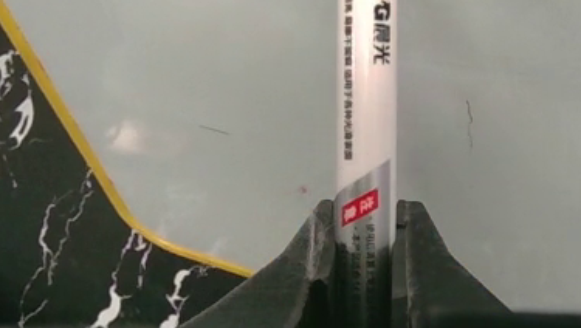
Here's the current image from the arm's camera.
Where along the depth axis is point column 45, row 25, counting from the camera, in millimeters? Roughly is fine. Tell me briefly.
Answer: Point column 45, row 25 sits about 224 mm away.
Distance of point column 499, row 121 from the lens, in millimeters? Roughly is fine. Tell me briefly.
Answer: The depth is 169 mm.
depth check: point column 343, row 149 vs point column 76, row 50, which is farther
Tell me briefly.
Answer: Point column 76, row 50 is farther.
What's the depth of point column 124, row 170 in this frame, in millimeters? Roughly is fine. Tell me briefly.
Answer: 284 mm.
